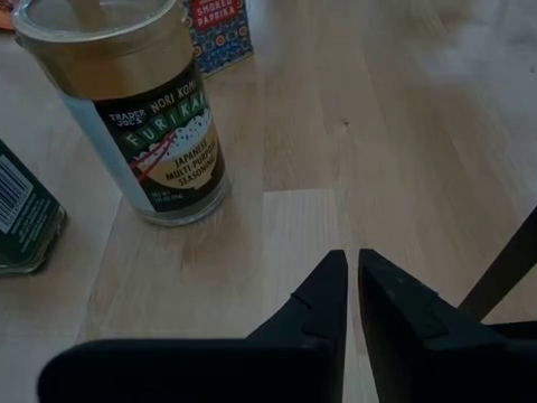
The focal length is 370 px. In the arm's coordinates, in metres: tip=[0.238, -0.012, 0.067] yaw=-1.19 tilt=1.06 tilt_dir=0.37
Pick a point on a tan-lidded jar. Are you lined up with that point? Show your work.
Tan-lidded jar: at (109, 46)
Going straight down, the gripper lands at: (336, 353)
Offset right in the image ≈ -0.086 m
Offset up in the image ≈ 0.070 m
Image right, in the arm's axes = (cos(yaw), sin(yaw)) = (cos(-1.19), sin(-1.19)) = (0.372, -0.928)
Image up, in the arm's axes = (-sin(yaw), cos(yaw)) = (0.928, 0.372)
Move = offset right × image right + offset up × image up = -0.086 × (0.372, -0.928) + 0.070 × (0.928, 0.372) = (0.033, 0.106) m
Goal = tip + move = (0.238, -0.012) + (0.033, 0.106) = (0.271, 0.094) m
Length of the move = √(0.033² + 0.106²) = 0.111 m
Lined up (within 0.02 m)? 0.111 ≥ 0.02, so no
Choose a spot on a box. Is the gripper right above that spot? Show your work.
Box: at (218, 26)
Going straight down, the gripper lands at: (336, 353)
Offset right in the image ≈ -0.089 m
Offset up in the image ≈ 0.236 m
Image right, in the arm's axes = (cos(yaw), sin(yaw)) = (cos(-1.19), sin(-1.19)) = (0.372, -0.928)
Image up, in the arm's axes = (-sin(yaw), cos(yaw)) = (0.928, 0.372)
Move = offset right × image right + offset up × image up = -0.089 × (0.372, -0.928) + 0.236 × (0.928, 0.372) = (0.186, 0.170) m
Goal = tip + move = (0.238, -0.012) + (0.186, 0.170) = (0.424, 0.158) m
Length of the move = √(0.186² + 0.170²) = 0.252 m
Lined up (within 0.02 m)? 0.252 ≥ 0.02, so no
